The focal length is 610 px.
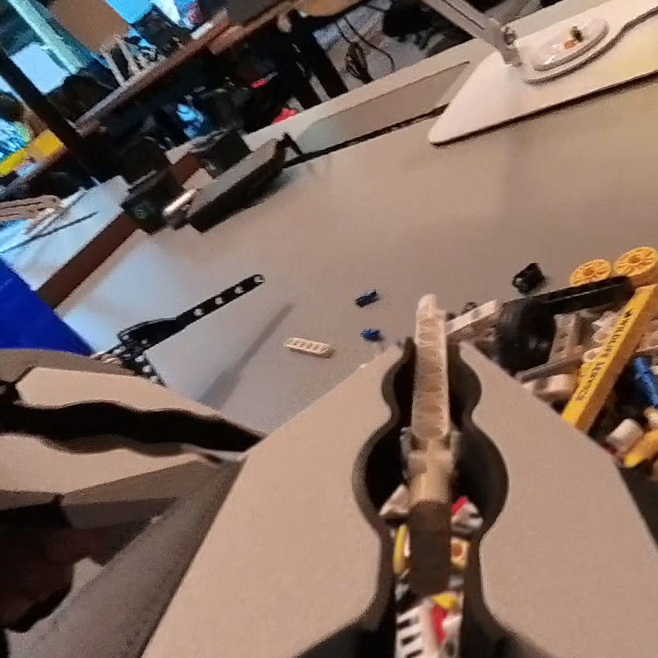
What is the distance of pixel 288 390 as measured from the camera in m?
0.36

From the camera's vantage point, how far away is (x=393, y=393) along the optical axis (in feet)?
0.37

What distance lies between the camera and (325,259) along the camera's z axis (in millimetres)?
479

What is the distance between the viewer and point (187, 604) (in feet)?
0.24

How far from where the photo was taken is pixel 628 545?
2.81 inches

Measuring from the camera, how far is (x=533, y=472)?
0.09 meters

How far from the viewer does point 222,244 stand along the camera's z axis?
0.67m

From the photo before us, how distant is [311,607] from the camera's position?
0.07 meters
